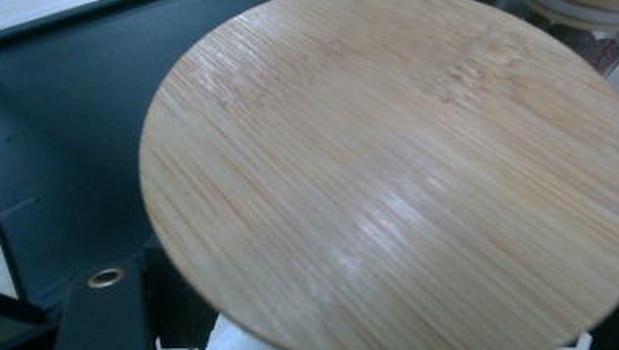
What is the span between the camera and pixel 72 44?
23.3cm

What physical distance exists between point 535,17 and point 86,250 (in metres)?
0.227

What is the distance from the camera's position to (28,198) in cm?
16.6

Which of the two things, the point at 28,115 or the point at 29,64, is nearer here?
the point at 28,115

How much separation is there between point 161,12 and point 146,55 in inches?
1.99

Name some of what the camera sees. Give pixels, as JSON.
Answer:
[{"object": "bamboo lid", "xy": [399, 169]}]

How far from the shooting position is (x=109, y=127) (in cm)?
19.2

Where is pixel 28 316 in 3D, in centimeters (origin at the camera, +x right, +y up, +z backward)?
(-9.4, -4.7, -11.9)

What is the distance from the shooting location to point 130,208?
0.164 meters

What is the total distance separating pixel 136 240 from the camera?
0.155m

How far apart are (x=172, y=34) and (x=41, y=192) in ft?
0.424

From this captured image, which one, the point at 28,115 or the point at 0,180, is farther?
the point at 28,115

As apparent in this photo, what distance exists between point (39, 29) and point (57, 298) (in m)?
0.191

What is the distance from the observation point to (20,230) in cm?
15.6

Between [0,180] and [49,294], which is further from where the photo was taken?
[0,180]

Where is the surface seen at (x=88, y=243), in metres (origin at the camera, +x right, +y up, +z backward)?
(-0.095, -0.030, -0.154)

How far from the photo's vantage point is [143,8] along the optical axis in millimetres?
258

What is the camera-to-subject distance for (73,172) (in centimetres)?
17.5
